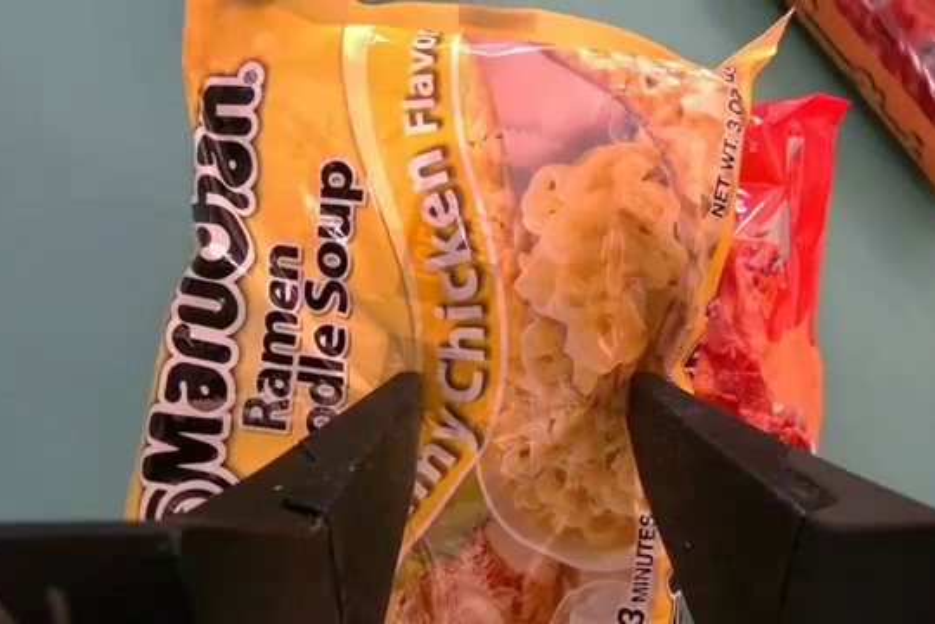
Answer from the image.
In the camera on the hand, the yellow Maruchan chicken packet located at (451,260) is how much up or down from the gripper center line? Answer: Up 2.9 cm.
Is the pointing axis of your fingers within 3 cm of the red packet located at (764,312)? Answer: No.
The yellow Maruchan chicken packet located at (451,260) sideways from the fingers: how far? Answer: Left 1.7 cm.
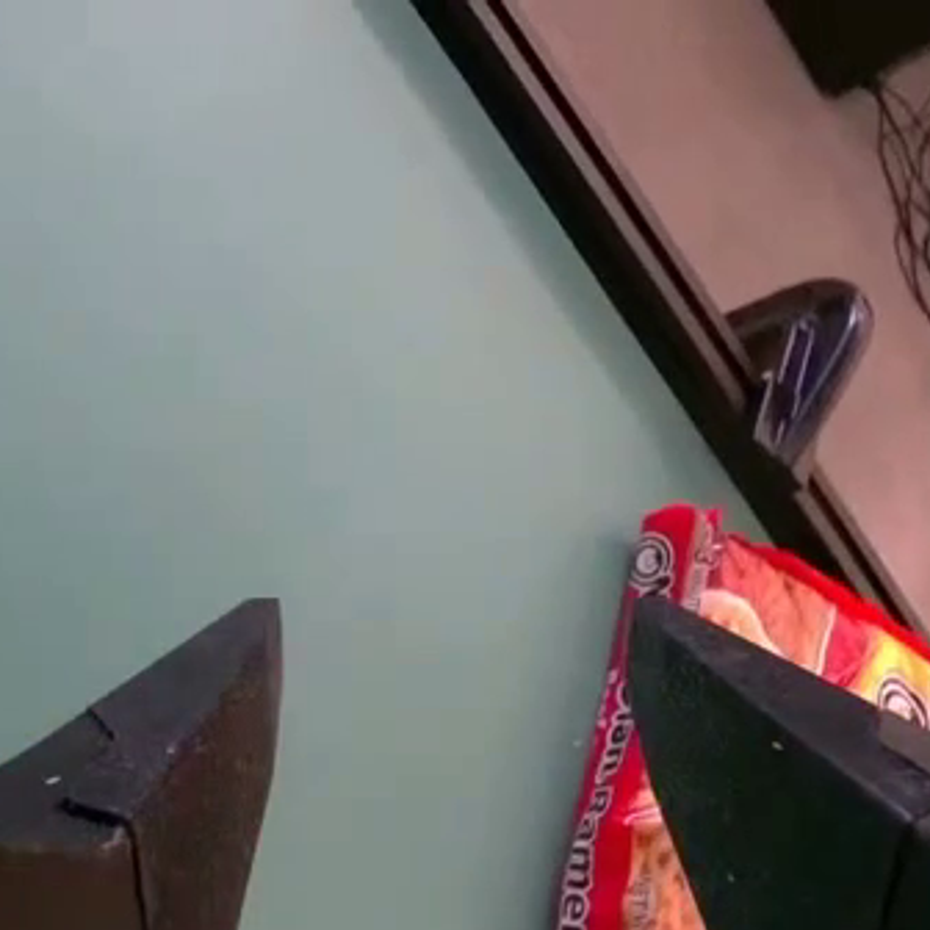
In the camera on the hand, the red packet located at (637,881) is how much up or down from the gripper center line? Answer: Down 9.7 cm.
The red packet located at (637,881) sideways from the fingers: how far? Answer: Right 4.4 cm.
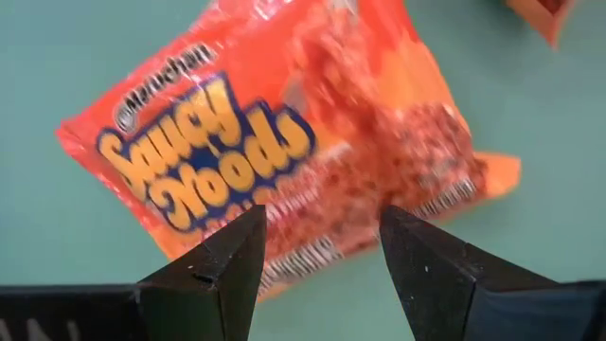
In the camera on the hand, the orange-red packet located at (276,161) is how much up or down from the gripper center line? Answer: Up 2.0 cm.
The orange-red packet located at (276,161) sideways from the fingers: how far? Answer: Left 2.0 cm.
